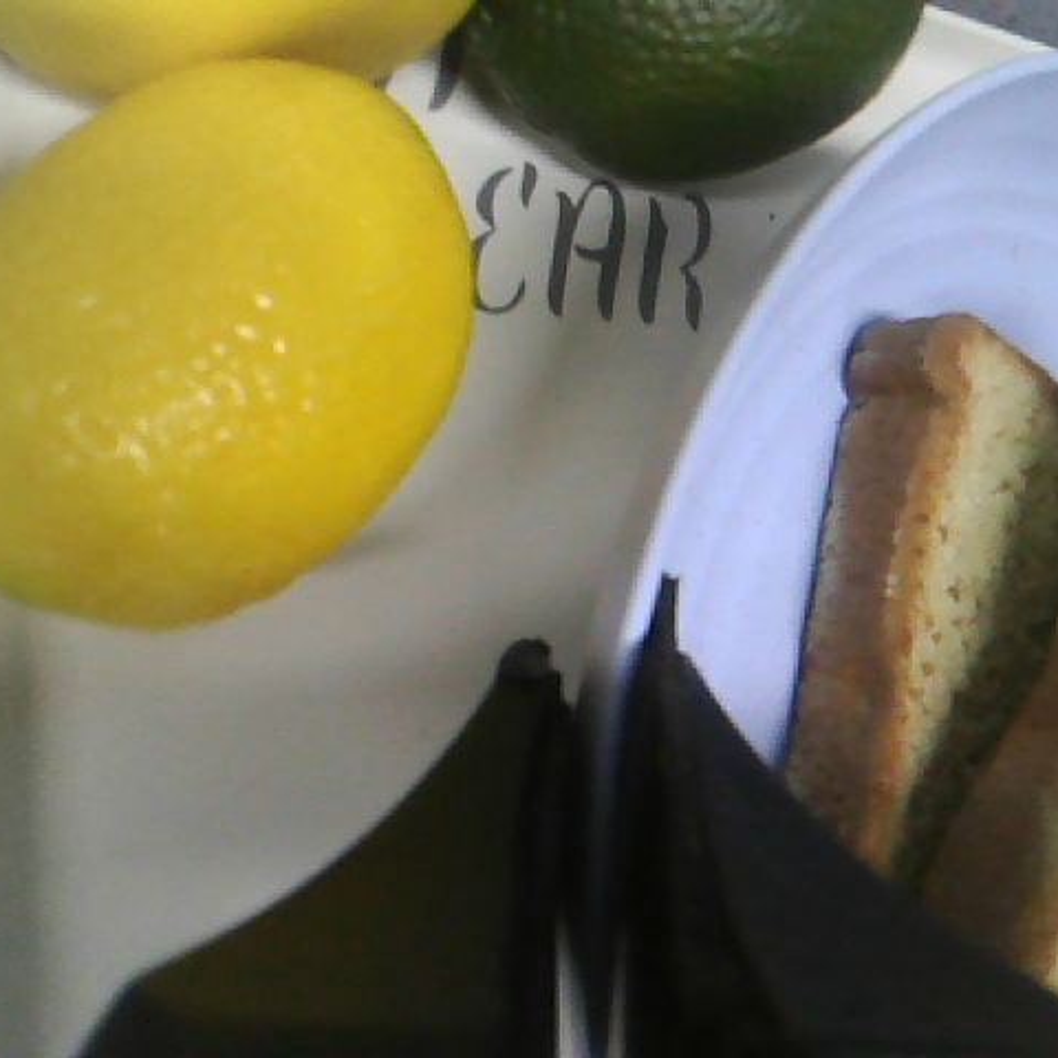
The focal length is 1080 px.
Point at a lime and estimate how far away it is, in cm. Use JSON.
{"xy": [664, 89], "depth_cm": 18.3}
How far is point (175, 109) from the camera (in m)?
0.130
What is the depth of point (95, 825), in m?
0.151
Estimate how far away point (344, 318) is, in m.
0.132
